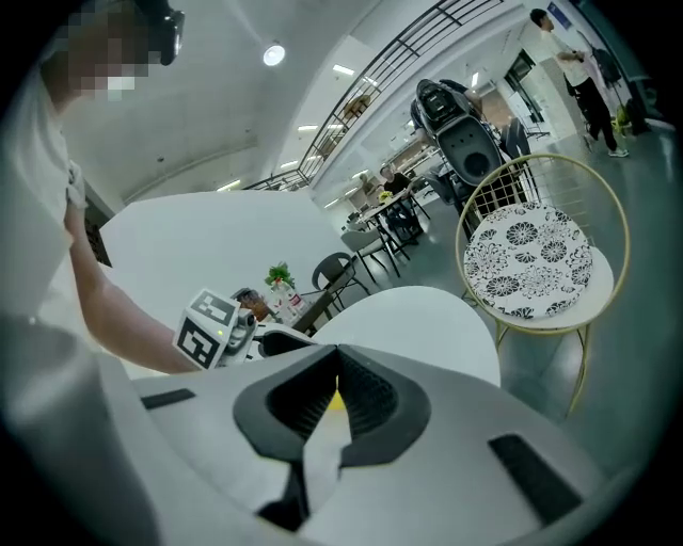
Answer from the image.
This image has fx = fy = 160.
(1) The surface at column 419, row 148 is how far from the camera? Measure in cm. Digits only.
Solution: 329.9
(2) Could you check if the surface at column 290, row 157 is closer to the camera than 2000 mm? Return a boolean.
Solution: false
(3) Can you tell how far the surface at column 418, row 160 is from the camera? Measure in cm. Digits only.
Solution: 333.3
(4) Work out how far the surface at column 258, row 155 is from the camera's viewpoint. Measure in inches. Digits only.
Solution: 188.5
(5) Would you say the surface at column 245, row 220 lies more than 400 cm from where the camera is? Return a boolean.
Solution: false
